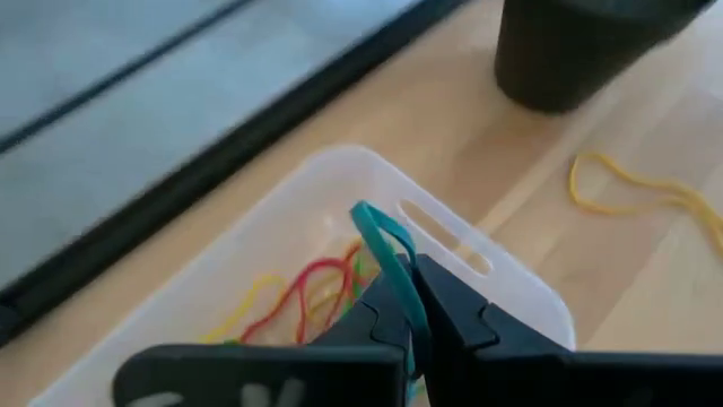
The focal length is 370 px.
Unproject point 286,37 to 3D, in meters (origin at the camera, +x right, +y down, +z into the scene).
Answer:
(-0.280, -0.604, 1.300)

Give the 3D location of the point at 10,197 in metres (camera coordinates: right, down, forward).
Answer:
(-1.032, -0.029, 1.056)

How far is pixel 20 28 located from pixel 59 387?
170.2 centimetres

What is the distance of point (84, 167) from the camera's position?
3.582ft

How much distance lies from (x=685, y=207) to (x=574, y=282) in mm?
105

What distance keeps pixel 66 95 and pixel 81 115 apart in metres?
0.102

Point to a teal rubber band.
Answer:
[379, 240]

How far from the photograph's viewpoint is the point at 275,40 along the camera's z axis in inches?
51.04

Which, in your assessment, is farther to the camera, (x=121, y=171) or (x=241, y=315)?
(x=121, y=171)

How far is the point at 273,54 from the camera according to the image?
4.161 feet

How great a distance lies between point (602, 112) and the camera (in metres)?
0.289

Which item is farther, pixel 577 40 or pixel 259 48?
pixel 259 48

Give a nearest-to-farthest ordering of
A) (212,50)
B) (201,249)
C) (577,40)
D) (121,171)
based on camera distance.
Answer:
(577,40) < (201,249) < (121,171) < (212,50)

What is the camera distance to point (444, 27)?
32.7 centimetres

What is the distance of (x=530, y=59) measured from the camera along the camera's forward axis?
0.246 meters

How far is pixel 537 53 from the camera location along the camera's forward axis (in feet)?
0.783

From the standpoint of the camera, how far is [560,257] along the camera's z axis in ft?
0.784

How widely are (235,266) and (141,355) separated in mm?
211
